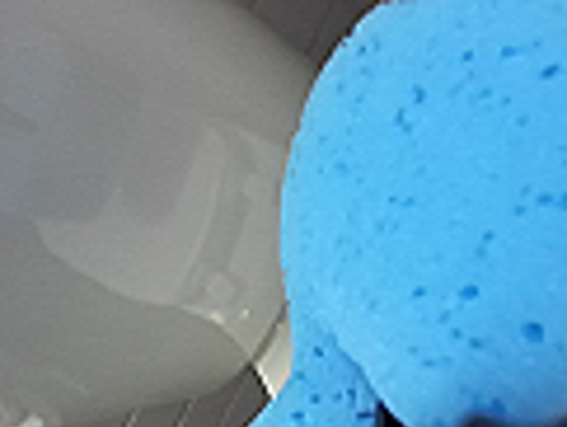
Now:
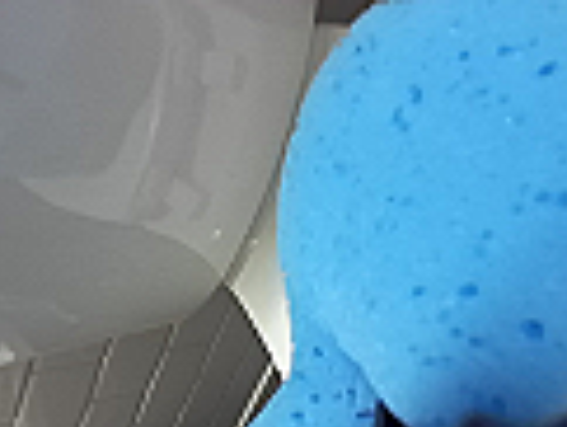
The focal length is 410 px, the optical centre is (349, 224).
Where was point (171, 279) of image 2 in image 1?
[209, 357]
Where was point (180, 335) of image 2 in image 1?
[197, 397]
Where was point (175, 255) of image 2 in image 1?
[216, 339]
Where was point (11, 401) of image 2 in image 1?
out of view
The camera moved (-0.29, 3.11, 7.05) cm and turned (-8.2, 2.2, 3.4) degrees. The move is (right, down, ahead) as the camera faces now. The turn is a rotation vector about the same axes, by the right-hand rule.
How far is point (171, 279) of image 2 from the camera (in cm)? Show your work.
Same point in image 1: (209, 357)
Lens distortion: small
Without the rotation = (209, 357) rotated by (8.2, -2.2, -3.4) degrees = (203, 304)
Parallax in x = 203 - 171 = 32 px
Pixels from centre = 203 - 349 = -146 px
Depth = (focal length · move right - pixels from centre · move ahead) / parallax = (410 · (-0.29) - (-146) · 7.05) / 32 = (-118.9 - (-1029.3)) / 32 = 910.4 / 32 = 28.4 cm
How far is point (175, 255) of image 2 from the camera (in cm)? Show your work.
Same point in image 1: (216, 339)
Lens distortion: small
Without the rotation = (216, 339) rotated by (8.2, -2.2, -3.4) degrees = (208, 287)
Parallax in x = 208 - 175 = 33 px
Pixels from centre = 208 - 349 = -141 px
Depth = (focal length · move right - pixels from centre · move ahead) / parallax = (410 · (-0.29) - (-141) · 7.05) / 33 = (-118.9 - (-994.05)) / 33 = 875.15 / 33 = 26.5 cm
